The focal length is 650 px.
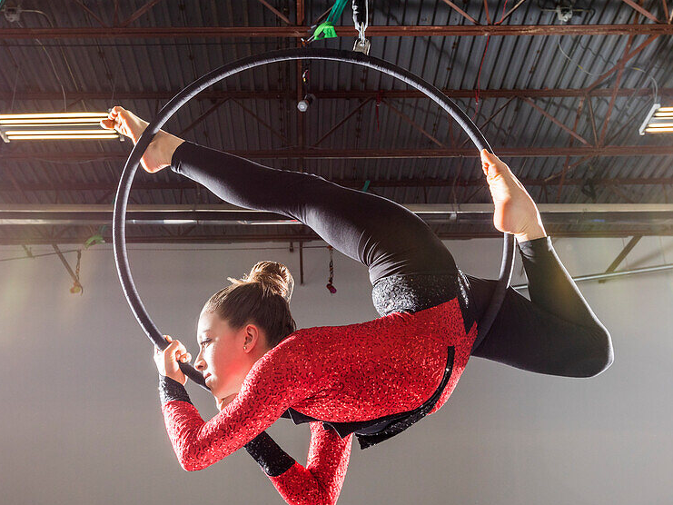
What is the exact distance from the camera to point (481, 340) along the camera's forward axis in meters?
1.62

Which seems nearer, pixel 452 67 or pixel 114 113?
pixel 114 113

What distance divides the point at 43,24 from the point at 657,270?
304 inches

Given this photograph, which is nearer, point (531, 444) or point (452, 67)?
point (452, 67)

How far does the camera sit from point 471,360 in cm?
822

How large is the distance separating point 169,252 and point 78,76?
313 centimetres

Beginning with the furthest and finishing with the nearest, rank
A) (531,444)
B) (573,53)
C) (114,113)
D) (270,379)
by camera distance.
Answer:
(531,444)
(573,53)
(114,113)
(270,379)

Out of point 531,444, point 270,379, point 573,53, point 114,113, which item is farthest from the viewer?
point 531,444

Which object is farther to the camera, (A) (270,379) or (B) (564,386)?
(B) (564,386)

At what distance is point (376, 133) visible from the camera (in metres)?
6.89

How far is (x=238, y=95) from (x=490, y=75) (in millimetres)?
2465

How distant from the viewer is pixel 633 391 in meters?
7.99

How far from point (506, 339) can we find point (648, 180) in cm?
718

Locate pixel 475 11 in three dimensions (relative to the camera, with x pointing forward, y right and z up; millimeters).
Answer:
(5503, 1190, 2063)

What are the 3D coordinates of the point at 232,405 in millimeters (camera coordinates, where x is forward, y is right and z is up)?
(1402, -225, -330)

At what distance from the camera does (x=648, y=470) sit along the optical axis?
7659 mm

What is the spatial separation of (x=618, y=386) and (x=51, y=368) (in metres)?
7.08

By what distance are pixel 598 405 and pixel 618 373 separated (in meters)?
0.51

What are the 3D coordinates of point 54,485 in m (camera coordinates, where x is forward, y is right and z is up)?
(7.57, -3.27, -2.70)

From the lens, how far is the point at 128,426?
7.82 m

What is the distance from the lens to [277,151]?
21.5ft

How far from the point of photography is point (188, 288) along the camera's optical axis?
8.64 meters

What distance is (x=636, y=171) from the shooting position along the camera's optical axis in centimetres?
771
